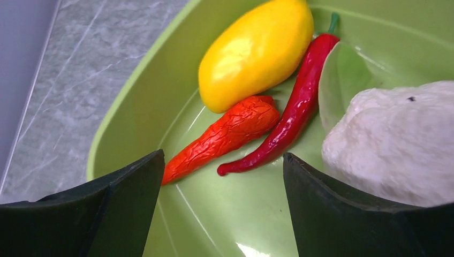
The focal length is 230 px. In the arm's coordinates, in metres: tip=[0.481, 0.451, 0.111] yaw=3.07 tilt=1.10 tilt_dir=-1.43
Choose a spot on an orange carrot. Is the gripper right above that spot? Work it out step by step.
Orange carrot: at (225, 134)
Where the gripper would land: (254, 160)
Offset right in the picture ≈ -0.021 m
Offset up in the picture ≈ 0.023 m
Picture right, in the arm's axes = (cos(yaw), sin(yaw)) = (cos(3.07), sin(3.07)) = (-0.997, 0.072)
Picture up, in the arm's axes = (-sin(yaw), cos(yaw)) = (-0.072, -0.997)
Move = offset right × picture right + offset up × picture up = -0.021 × (-0.997, 0.072) + 0.023 × (-0.072, -0.997) = (0.019, -0.024) m
Target = tip + move = (0.481, 0.451) + (0.019, -0.024) = (0.500, 0.427) m
Length of the move = √(0.019² + (-0.024)²) = 0.031 m
Lined up (within 0.02 m)? 0.031 ≥ 0.02, so no
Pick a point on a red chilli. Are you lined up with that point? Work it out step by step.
Red chilli: at (294, 115)
Where the gripper would land: (254, 160)
Offset right in the picture ≈ 0.039 m
Offset up in the picture ≈ 0.035 m
Picture right, in the arm's axes = (cos(yaw), sin(yaw)) = (cos(3.07), sin(3.07)) = (-0.997, 0.072)
Picture up, in the arm's axes = (-sin(yaw), cos(yaw)) = (-0.072, -0.997)
Move = offset right × picture right + offset up × picture up = 0.039 × (-0.997, 0.072) + 0.035 × (-0.072, -0.997) = (-0.041, -0.032) m
Target = tip + move = (0.481, 0.451) + (-0.041, -0.032) = (0.440, 0.419) m
Length of the move = √((-0.041)² + (-0.032)²) = 0.052 m
Lined up (within 0.02 m)? 0.052 ≥ 0.02, so no
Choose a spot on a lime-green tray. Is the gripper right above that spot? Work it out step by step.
Lime-green tray: at (134, 107)
Where the gripper would land: (254, 160)
Offset right in the picture ≈ -0.095 m
Offset up in the picture ≈ 0.047 m
Picture right, in the arm's axes = (cos(yaw), sin(yaw)) = (cos(3.07), sin(3.07)) = (-0.997, 0.072)
Picture up, in the arm's axes = (-sin(yaw), cos(yaw)) = (-0.072, -0.997)
Move = offset right × picture right + offset up × picture up = -0.095 × (-0.997, 0.072) + 0.047 × (-0.072, -0.997) = (0.091, -0.054) m
Target = tip + move = (0.481, 0.451) + (0.091, -0.054) = (0.572, 0.397) m
Length of the move = √(0.091² + (-0.054)²) = 0.106 m
Lined up (within 0.02 m)? 0.106 ≥ 0.02, so no
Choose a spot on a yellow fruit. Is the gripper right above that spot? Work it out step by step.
Yellow fruit: at (257, 51)
Where the gripper would land: (254, 160)
Offset right in the picture ≈ 0.016 m
Offset up in the picture ≈ 0.084 m
Picture right, in the arm's axes = (cos(yaw), sin(yaw)) = (cos(3.07), sin(3.07)) = (-0.997, 0.072)
Picture up, in the arm's axes = (-sin(yaw), cos(yaw)) = (-0.072, -0.997)
Move = offset right × picture right + offset up × picture up = 0.016 × (-0.997, 0.072) + 0.084 × (-0.072, -0.997) = (-0.022, -0.083) m
Target = tip + move = (0.481, 0.451) + (-0.022, -0.083) = (0.459, 0.368) m
Length of the move = √((-0.022)² + (-0.083)²) = 0.086 m
Lined up (within 0.02 m)? 0.086 ≥ 0.02, so no
